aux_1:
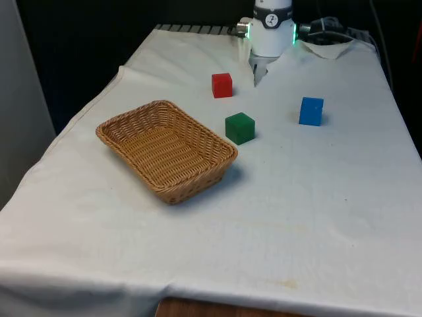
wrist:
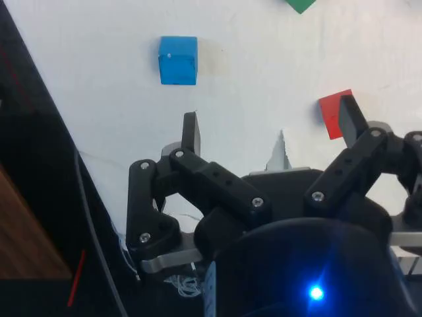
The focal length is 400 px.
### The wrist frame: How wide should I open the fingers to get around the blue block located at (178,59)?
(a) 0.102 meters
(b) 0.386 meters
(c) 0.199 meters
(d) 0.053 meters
d

